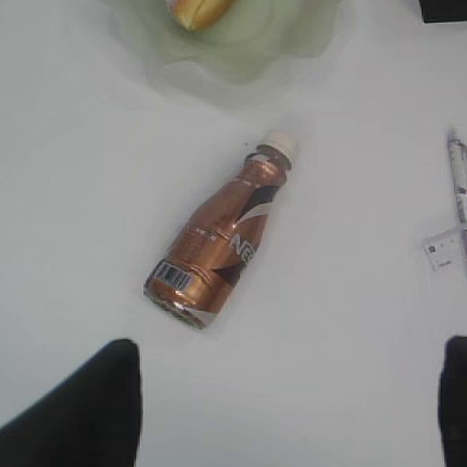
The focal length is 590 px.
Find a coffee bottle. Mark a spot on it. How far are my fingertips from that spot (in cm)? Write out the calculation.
Where the fingertips would meet: at (291, 380), depth: about 12.0 cm
Coffee bottle: at (222, 246), depth: about 42.0 cm
Ahead = object depth - fingertip depth = 42.0 - 12.0 = 30.0 cm
Right of the fingertips: about -4.4 cm
Down from the fingertips: about -1.7 cm
Straight-line distance = sqrt(ahead^2 + right^2 + down^2) = sqrt(30.0^2 + (-4.4)^2 + (-1.7)^2) = 30.4 cm
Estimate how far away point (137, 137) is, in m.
0.49
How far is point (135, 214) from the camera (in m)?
0.47
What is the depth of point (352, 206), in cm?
50.2
